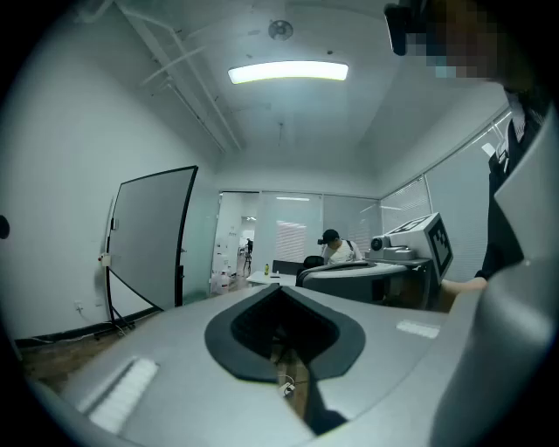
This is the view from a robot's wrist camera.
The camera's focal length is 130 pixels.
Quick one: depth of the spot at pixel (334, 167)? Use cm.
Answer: 264.6 centimeters
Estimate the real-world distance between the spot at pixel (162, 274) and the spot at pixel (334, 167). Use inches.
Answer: 125.3 inches
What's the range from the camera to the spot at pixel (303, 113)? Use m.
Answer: 2.021 meters
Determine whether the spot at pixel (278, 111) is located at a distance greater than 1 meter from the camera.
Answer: yes
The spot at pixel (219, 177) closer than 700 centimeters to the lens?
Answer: yes
